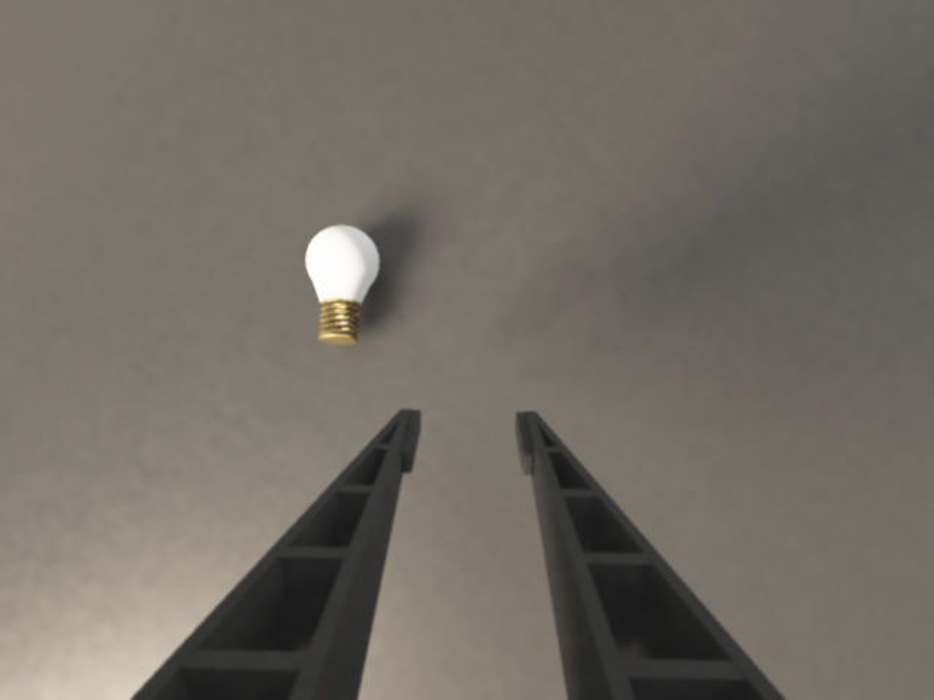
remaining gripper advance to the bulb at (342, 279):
0.035 m
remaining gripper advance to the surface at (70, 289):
0.056 m
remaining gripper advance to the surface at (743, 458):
0.021 m
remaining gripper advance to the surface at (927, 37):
0.094 m
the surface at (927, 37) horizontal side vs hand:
Right
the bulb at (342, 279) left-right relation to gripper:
Left
